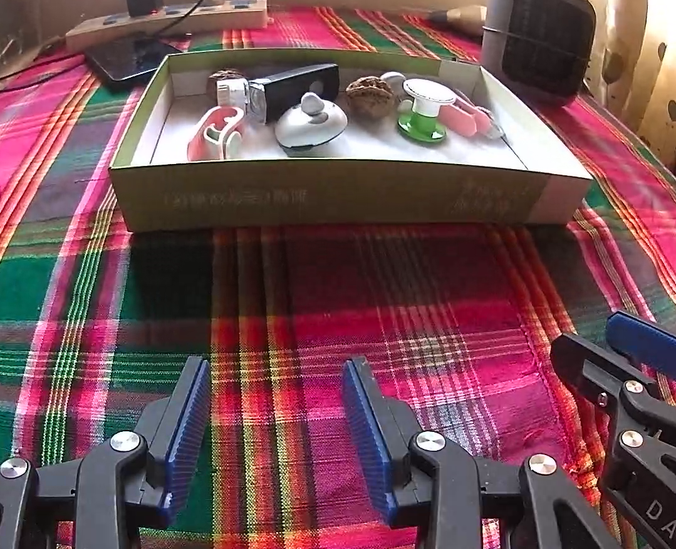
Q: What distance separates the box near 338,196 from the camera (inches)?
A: 6.4 inches
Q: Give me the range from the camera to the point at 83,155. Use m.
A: 0.195 metres
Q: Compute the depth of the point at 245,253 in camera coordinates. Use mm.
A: 159 millimetres
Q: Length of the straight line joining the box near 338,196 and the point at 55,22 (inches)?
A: 24.2 inches
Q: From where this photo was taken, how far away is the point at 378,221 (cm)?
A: 17.7 centimetres
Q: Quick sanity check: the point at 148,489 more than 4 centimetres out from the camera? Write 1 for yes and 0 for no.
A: 1
